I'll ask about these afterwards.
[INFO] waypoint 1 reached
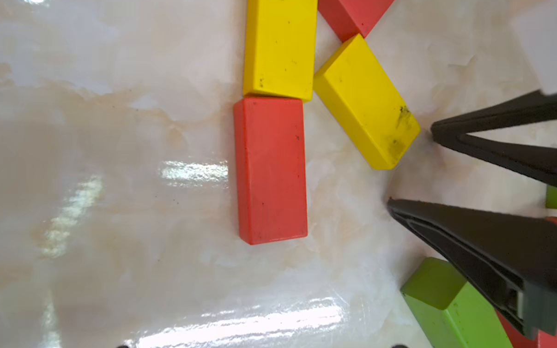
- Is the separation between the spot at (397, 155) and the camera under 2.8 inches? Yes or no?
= no
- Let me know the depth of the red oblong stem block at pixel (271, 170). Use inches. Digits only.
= 5.3
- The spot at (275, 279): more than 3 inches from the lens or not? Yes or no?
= yes
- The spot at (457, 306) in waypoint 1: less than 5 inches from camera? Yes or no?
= no
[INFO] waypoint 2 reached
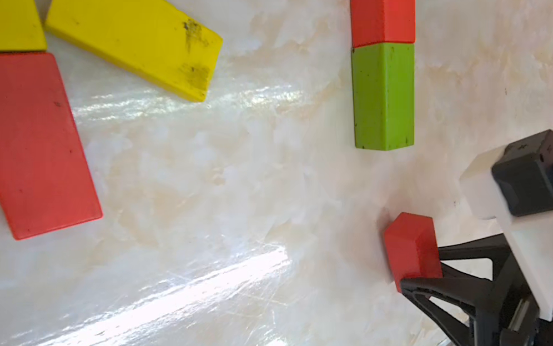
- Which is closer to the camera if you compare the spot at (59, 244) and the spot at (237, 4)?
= spot at (59, 244)
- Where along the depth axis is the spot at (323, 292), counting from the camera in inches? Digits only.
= 10.0
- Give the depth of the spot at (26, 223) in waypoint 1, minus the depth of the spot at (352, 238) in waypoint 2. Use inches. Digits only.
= -6.1
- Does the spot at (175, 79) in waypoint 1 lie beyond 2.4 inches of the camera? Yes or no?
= yes
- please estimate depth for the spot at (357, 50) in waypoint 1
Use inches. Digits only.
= 6.1
